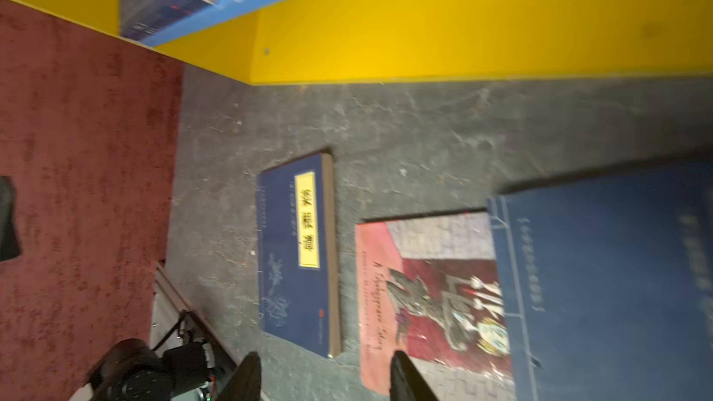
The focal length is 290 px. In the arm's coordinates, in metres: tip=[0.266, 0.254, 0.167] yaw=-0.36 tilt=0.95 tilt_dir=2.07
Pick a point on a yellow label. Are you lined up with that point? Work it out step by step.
Yellow label: at (304, 181)
Spot straight below the gripper: (480, 298)
Error right in the picture ≈ -0.162 m
Error up in the picture ≈ 0.092 m
Picture right, in the arm's axes = (cos(yaw), sin(yaw)) = (cos(-0.36), sin(-0.36)) = (0.936, -0.352)
Picture up, in the arm's axes = (-sin(yaw), cos(yaw)) = (0.352, 0.936)
Move = error right * picture right + error up * picture up = -0.162 * (0.936, -0.352) + 0.092 * (0.352, 0.936) = (-0.119, 0.143) m
Goal = tip + move = (0.266, 0.254) + (-0.119, 0.143) = (0.147, 0.397) m
Distance to move = sqrt((-0.119)^2 + 0.143^2) = 0.186 m
Lined up (within 0.02 m)? 0.186 >= 0.02, so no
